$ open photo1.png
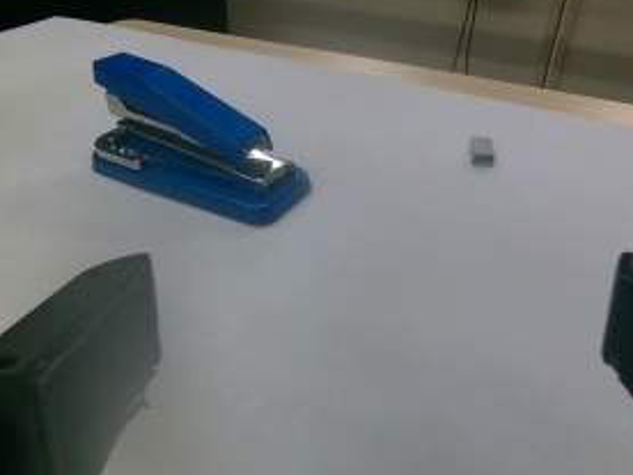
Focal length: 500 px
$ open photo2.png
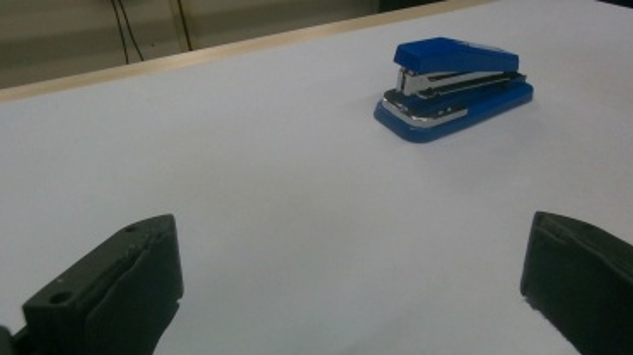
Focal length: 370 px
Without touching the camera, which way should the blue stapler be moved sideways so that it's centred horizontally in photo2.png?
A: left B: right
A
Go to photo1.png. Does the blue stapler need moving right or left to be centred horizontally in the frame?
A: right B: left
A
